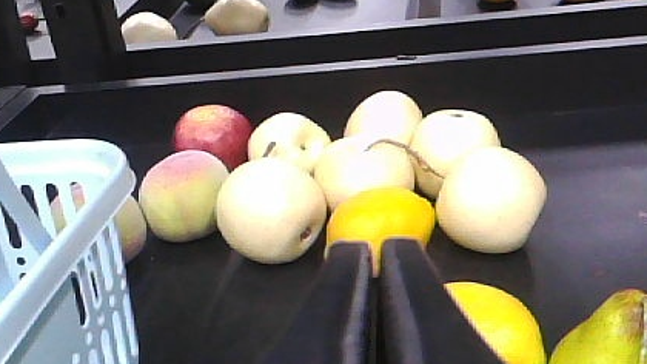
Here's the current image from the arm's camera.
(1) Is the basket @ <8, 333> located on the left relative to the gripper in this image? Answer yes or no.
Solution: Yes.
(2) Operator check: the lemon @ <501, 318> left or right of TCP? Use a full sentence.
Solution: The lemon @ <501, 318> is positioned to the gripper's right.
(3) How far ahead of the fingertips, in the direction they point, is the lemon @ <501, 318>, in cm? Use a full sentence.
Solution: Along the gripper's pointing direction, the lemon @ <501, 318> lies ahead of the fingertips by 26.3 cm.
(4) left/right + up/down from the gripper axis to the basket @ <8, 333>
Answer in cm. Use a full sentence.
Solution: The in-plane displacement from the gripper axis to the basket @ <8, 333> amounts to 15.3 cm left and 13.7 cm down.
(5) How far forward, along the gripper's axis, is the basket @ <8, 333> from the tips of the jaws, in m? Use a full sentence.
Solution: The fingertips would draw even with the basket @ <8, 333> after a forward move of 0.171 m.
